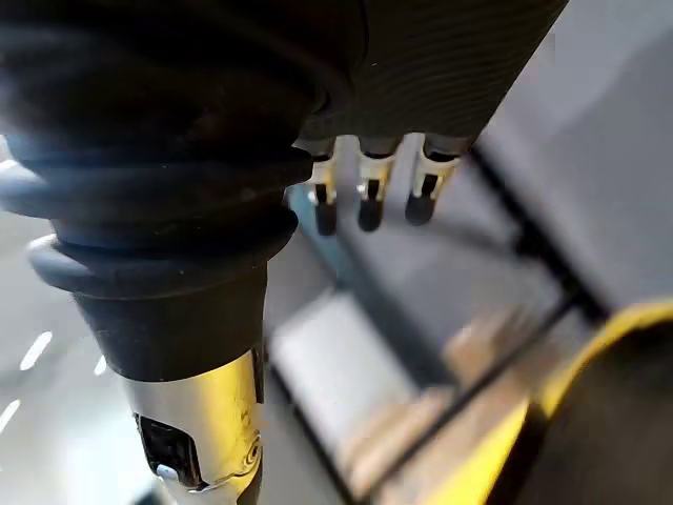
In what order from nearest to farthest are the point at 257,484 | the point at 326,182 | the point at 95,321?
the point at 95,321
the point at 257,484
the point at 326,182

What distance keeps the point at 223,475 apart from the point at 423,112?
107 millimetres

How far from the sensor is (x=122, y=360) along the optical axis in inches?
2.41

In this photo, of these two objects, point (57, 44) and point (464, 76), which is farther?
point (464, 76)

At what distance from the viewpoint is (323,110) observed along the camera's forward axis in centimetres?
7.2

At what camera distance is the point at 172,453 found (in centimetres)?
7.4

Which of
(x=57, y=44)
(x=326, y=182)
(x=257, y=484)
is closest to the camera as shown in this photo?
(x=57, y=44)

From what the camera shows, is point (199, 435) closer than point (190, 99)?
No

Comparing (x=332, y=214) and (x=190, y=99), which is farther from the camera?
(x=332, y=214)

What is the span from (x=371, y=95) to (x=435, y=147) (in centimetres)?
4.8

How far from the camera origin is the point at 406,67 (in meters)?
0.068

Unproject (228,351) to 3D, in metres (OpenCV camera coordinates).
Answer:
(-0.021, 0.018, 0.067)

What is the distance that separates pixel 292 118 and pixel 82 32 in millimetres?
32

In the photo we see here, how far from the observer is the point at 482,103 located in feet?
0.275

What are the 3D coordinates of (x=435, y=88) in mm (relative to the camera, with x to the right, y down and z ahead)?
(26, -42, 76)

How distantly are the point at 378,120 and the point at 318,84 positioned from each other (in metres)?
0.028

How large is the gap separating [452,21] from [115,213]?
68 mm

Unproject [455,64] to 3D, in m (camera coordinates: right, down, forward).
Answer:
(0.028, -0.044, 0.070)

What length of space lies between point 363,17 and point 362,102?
0.021 metres

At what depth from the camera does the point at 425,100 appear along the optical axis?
0.259 ft

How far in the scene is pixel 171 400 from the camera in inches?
2.61

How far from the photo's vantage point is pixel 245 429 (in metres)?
0.081

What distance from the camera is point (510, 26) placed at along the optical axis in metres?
0.063
